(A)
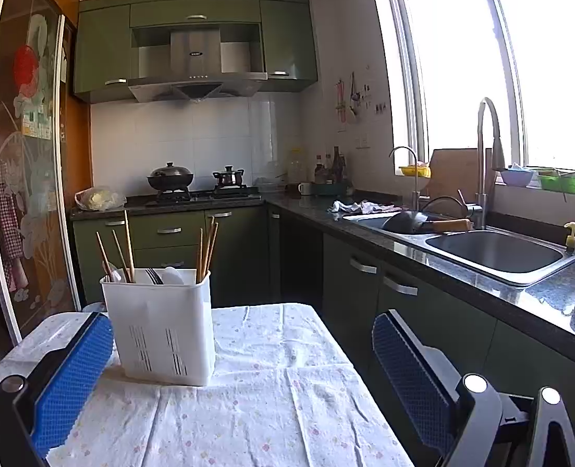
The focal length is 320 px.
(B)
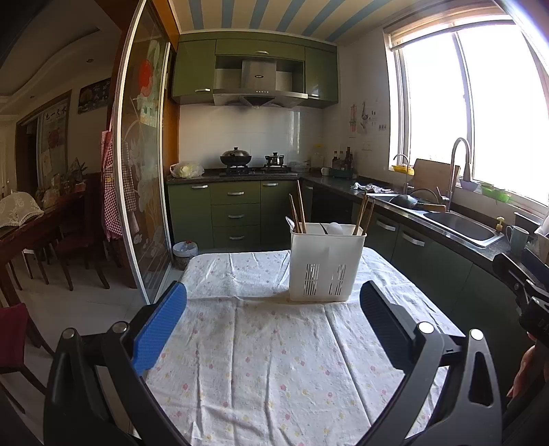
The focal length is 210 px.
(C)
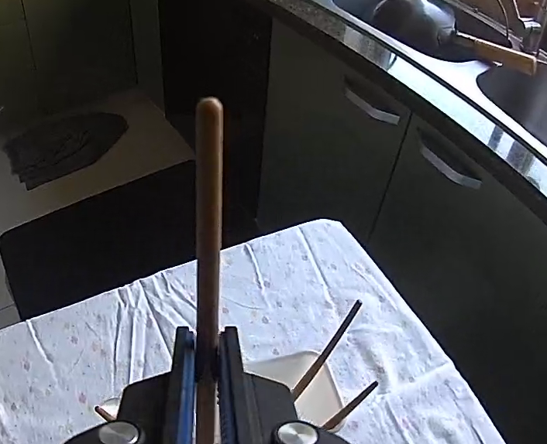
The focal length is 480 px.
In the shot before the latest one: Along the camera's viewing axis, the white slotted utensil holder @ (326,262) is 0.39 metres out.
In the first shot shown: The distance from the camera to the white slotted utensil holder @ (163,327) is 0.38 metres.
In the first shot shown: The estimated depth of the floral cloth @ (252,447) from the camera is 0.30 metres.
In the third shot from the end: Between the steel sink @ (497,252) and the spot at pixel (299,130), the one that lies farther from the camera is the spot at pixel (299,130).
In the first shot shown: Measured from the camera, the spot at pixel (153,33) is 1.88 metres away.
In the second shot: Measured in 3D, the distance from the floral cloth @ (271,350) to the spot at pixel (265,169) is 2.03 metres.
